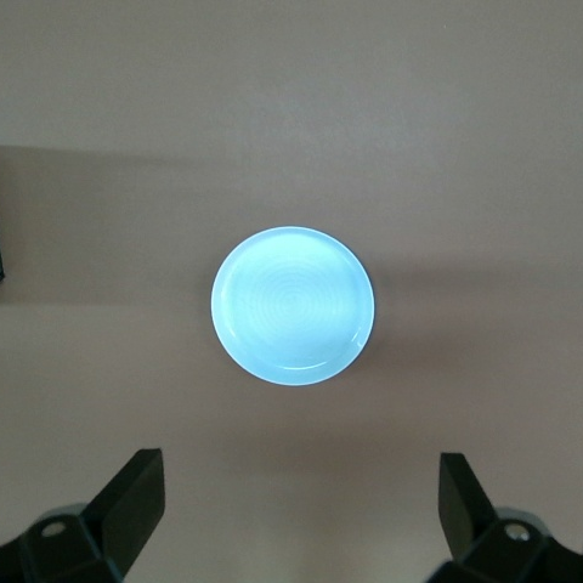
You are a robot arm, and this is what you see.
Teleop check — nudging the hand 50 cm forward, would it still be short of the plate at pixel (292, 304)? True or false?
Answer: False.
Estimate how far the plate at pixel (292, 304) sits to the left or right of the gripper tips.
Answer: About 3.8 cm to the left, I think.
